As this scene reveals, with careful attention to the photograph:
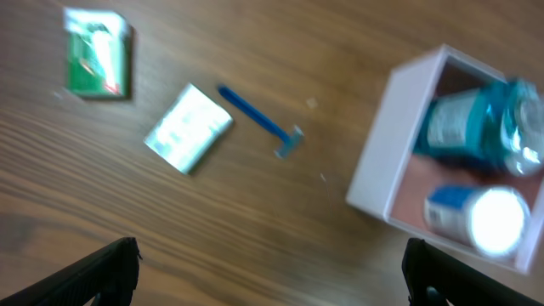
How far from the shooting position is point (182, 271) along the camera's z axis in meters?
0.34

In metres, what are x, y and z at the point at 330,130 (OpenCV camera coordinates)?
(0.076, -0.030, 0.362)

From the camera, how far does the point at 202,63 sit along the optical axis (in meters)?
0.34

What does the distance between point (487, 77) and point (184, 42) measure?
351mm

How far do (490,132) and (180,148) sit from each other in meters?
0.32

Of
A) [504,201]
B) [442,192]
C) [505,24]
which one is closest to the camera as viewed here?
[504,201]

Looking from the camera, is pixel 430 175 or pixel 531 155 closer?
pixel 531 155

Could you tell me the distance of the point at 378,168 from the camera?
1.038ft

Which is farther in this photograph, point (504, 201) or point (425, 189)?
point (425, 189)

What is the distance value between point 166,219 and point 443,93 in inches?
15.77

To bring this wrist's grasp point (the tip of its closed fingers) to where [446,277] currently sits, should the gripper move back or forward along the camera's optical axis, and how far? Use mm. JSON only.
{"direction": "back", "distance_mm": 24}

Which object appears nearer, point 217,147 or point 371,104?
point 217,147

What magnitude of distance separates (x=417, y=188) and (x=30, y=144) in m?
0.48

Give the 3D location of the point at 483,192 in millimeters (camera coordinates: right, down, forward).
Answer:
(238, 44, 307)

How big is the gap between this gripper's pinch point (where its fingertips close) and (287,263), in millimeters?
284

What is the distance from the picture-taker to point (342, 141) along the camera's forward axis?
36.5cm

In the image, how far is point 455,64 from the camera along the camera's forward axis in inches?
11.89

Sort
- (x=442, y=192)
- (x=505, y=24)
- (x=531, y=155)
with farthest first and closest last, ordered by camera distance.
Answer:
1. (x=505, y=24)
2. (x=442, y=192)
3. (x=531, y=155)

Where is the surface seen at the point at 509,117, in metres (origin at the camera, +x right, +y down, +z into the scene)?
(0.213, -0.032, 0.244)

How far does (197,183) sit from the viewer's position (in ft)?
1.11

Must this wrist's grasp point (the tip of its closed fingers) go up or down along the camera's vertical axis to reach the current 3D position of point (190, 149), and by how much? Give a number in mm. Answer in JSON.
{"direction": "up", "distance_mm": 39}

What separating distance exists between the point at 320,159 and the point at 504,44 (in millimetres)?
326

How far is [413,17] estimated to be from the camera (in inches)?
14.85

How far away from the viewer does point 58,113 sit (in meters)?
0.31

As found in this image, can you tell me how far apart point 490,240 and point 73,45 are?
50.7 centimetres

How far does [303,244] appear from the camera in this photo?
359 mm

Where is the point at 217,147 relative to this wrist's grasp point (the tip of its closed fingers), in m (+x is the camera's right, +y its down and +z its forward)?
(-0.067, -0.041, 0.246)
